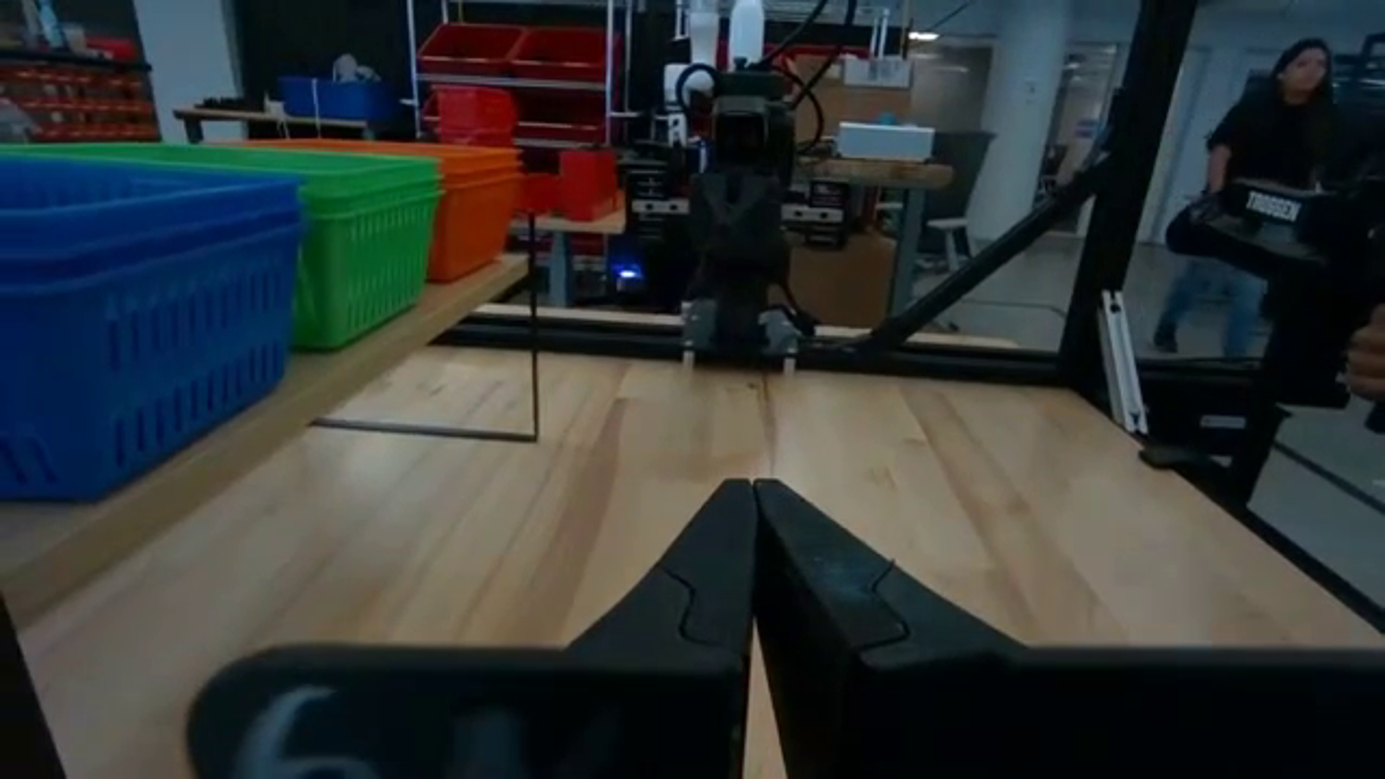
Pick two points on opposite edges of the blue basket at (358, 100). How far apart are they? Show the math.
Real span ≈ 66.3 cm
Opposite edges: (283, 95), (399, 104)
Span in the image = √((399 - 283)² + (104 - 95)²) = 116 px
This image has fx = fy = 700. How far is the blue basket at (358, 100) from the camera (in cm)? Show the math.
Depth = focal length · real span / span in the image = 700 · 66.3 / 116 = 400.1 cm
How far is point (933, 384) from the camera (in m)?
0.768
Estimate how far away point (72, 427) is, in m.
0.166
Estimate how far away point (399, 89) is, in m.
4.423
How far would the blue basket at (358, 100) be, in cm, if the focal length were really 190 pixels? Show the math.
Depth = focal length · real span / span in the image = 190 · 66.3 / 116 = 108.6 cm
